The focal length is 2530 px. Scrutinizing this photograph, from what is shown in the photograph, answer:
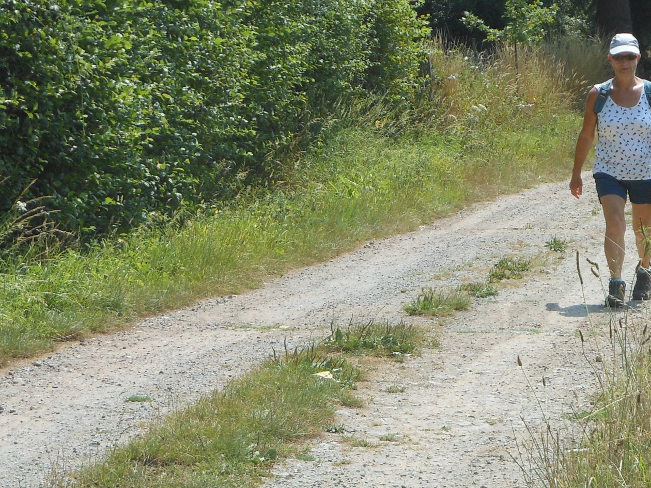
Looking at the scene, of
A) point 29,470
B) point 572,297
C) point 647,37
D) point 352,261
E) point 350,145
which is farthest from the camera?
point 647,37

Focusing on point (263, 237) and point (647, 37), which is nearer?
point (263, 237)

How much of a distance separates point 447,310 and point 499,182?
567 inches

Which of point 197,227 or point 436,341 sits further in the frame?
point 197,227

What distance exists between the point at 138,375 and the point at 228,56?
31.5 ft

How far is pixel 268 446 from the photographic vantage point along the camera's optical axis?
11.9m

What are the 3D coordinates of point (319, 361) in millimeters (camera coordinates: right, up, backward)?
(-35, -693, -14988)

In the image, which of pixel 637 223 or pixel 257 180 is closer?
pixel 637 223

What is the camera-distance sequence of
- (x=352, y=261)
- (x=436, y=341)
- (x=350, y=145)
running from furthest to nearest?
1. (x=350, y=145)
2. (x=352, y=261)
3. (x=436, y=341)

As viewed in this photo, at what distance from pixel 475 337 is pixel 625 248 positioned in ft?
21.6

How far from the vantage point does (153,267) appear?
760 inches

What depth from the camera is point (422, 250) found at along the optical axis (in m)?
23.7

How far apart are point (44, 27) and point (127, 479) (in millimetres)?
8314

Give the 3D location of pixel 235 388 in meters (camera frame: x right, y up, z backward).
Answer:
(-0.49, -0.78, -13.67)

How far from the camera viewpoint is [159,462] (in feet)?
37.2

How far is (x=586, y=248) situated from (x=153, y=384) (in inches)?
373

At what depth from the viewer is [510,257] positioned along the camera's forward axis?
2255 cm

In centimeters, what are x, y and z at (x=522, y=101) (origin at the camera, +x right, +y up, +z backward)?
(314, 228, -4038)

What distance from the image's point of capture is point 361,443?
12.2m

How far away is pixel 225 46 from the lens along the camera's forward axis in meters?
23.6

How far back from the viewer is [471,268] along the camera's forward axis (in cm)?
2172

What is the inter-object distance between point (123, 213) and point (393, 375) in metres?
6.33

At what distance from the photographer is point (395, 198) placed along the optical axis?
27723 millimetres
